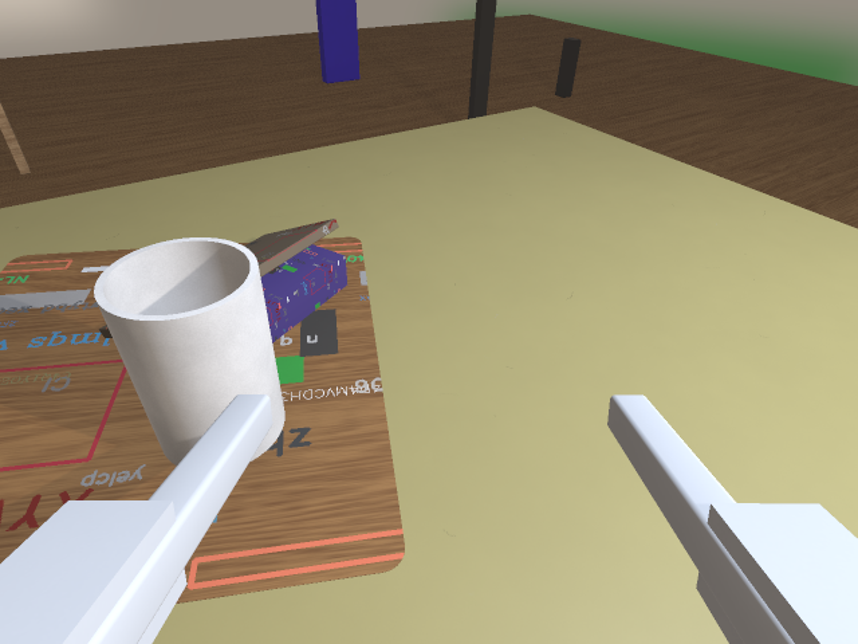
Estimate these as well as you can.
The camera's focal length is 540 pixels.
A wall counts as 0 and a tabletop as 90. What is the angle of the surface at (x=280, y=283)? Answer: 90 degrees.
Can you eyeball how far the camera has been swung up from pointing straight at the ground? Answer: 52 degrees.
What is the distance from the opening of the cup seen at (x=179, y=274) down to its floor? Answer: 94 mm.
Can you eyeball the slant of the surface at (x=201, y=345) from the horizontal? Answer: 89 degrees.
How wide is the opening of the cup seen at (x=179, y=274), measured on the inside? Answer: 61 mm.
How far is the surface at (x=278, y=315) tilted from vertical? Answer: 0 degrees.
